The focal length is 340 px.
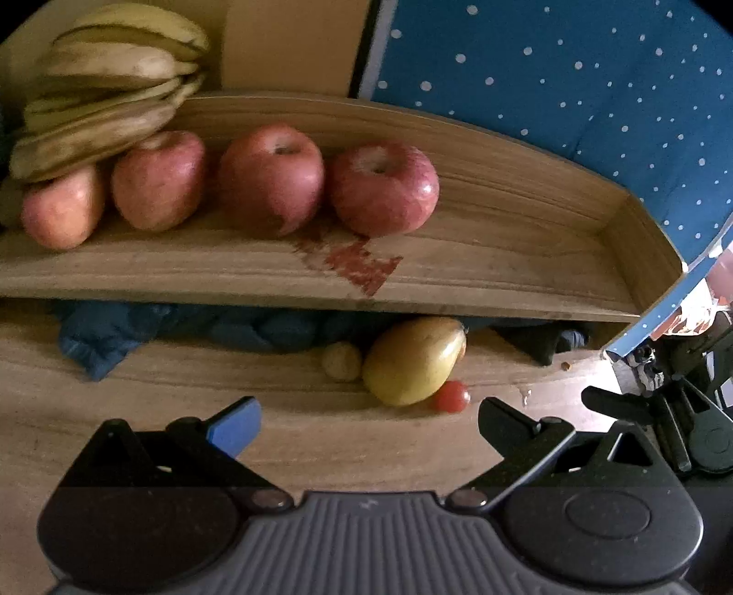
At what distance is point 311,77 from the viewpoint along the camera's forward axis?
0.178m

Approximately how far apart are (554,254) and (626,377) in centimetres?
149.5

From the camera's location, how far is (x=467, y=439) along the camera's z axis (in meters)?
0.224

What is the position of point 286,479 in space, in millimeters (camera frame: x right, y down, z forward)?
(-51, 99, 185)

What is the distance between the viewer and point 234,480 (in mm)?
65

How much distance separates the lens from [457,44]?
0.161 metres

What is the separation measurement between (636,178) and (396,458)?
1.137 ft

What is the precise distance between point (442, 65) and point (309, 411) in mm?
247

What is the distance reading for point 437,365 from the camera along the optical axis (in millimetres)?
202

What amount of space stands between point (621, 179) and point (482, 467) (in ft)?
0.997

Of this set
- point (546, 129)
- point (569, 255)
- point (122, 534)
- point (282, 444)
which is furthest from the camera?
point (569, 255)

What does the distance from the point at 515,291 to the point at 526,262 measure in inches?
1.45

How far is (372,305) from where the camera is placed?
0.197 meters

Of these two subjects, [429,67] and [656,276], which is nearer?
[429,67]

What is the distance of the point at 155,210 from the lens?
156 millimetres

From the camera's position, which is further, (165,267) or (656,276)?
(656,276)

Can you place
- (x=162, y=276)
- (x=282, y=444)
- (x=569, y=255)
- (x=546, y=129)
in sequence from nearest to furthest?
(x=162, y=276) < (x=282, y=444) < (x=546, y=129) < (x=569, y=255)

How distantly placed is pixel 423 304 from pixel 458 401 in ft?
0.243

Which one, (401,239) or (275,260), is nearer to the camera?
(275,260)

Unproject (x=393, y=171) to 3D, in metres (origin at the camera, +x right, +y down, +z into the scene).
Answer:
(0.013, -0.082, 0.180)

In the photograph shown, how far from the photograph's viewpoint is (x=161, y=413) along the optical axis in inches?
7.31

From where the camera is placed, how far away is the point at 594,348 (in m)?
0.302

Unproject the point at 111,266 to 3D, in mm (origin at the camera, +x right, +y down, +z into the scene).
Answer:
(-158, -31, 162)
